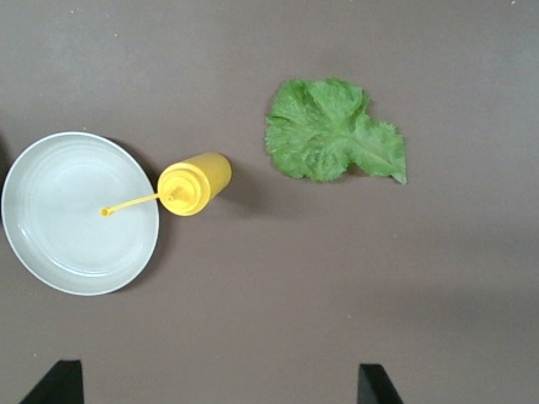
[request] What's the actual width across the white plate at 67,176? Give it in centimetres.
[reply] I'd put it at 19.1 cm.
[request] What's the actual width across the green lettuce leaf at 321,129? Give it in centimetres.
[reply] I'd put it at 14.2 cm.
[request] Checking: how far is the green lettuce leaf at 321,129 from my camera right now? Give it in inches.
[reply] I'd say 20.3 in.
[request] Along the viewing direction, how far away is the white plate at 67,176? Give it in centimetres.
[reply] I'd estimate 56.8 cm.
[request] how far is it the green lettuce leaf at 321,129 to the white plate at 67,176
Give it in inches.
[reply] My estimate is 12.1 in.
